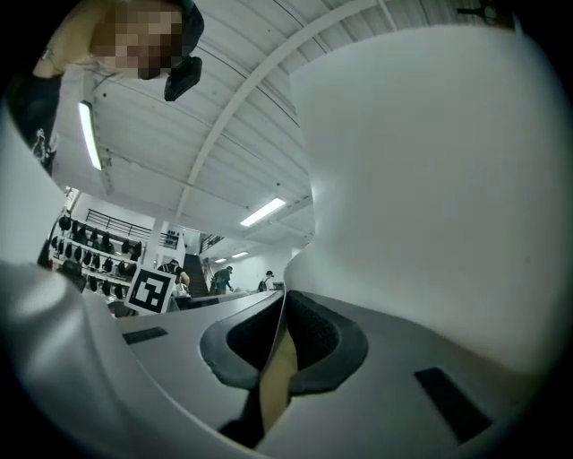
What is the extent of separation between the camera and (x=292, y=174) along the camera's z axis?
88.04 inches

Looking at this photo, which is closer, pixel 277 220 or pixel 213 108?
pixel 213 108

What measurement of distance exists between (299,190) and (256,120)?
1.52 m

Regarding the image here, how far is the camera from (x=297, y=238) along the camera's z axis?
4799 millimetres

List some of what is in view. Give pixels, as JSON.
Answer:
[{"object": "cloth", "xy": [277, 381]}]

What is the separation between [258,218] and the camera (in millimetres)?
2678

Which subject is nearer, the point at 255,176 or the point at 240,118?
the point at 240,118

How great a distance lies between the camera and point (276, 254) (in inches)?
184.41

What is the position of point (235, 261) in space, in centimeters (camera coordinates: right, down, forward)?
(-224.8, 161.3, 550.2)

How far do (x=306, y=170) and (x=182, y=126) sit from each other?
1931 millimetres

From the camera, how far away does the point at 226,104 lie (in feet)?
3.71

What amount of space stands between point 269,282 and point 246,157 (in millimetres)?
3523

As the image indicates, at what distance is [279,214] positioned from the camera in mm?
3260

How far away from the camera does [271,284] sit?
156.79 inches

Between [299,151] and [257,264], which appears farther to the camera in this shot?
[257,264]

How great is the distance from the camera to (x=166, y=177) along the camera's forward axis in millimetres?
1812

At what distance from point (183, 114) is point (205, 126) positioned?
0.33 metres

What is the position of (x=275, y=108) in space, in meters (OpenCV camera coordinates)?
(-0.145, -1.297, 1.246)
